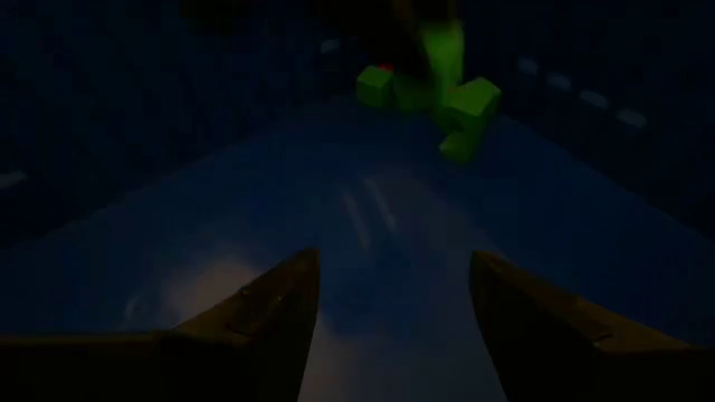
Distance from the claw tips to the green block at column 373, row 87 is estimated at 30.1 cm.
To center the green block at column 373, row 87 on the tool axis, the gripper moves 0.5 cm to the right and 3.6 cm up.
